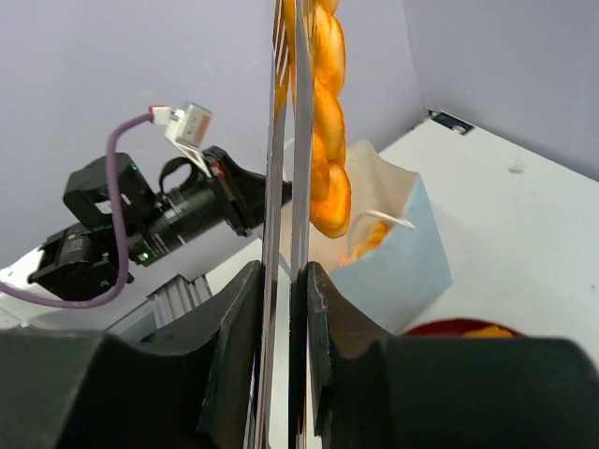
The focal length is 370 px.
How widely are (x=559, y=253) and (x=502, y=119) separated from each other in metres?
0.310

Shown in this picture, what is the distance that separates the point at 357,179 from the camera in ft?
1.822

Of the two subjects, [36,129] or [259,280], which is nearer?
[259,280]

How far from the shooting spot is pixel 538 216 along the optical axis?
626 mm

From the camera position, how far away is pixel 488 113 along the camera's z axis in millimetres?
761

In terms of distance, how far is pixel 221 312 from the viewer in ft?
0.301

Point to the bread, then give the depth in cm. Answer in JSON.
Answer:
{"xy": [324, 122], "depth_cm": 16.1}

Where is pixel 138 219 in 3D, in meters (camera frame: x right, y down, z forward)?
(-0.162, -0.011, 0.368)

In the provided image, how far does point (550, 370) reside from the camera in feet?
0.104

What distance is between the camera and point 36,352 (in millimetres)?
33

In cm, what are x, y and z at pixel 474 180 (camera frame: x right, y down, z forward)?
(35.0, -10.0, 72.9)

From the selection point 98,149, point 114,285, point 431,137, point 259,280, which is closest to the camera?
point 259,280

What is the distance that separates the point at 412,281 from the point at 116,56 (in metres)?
0.579

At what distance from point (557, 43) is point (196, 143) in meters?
0.557

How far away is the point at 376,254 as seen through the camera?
1.360 feet

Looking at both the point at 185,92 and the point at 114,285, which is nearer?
the point at 114,285

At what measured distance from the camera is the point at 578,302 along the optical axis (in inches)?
20.51

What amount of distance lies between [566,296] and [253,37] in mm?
671
